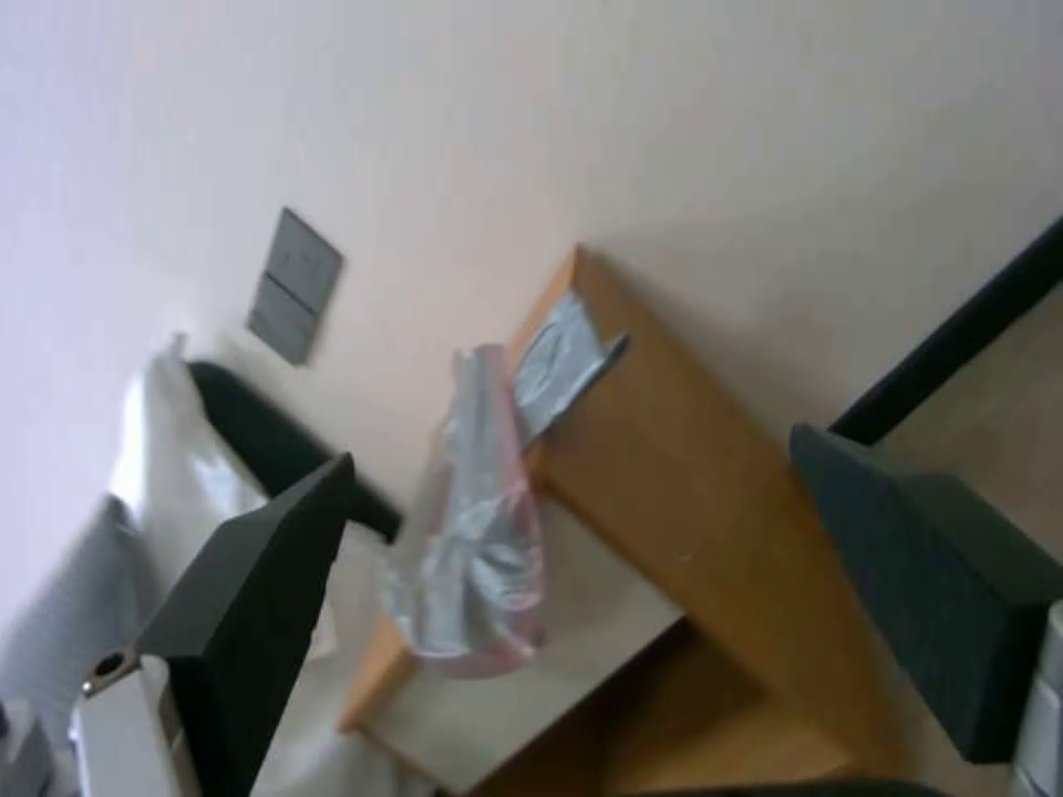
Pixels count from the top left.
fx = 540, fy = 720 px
true width of the wall switch plate: 10.4 cm
the wall switch plate length estimate: 17.1 cm
